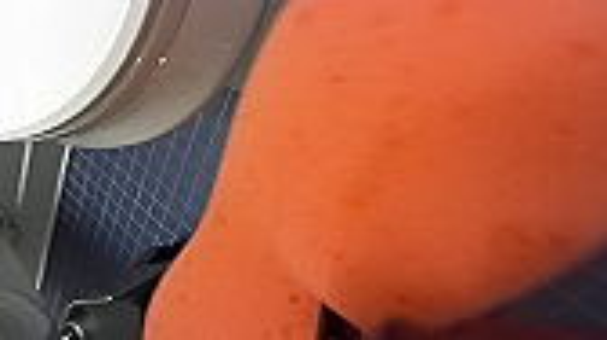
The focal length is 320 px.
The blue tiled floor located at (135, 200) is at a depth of 0.874 meters.
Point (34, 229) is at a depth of 1.036 meters.
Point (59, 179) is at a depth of 1.006 meters.
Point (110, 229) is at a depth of 0.942 meters.
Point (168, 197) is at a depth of 0.816 meters.
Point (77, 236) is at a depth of 1.022 meters.
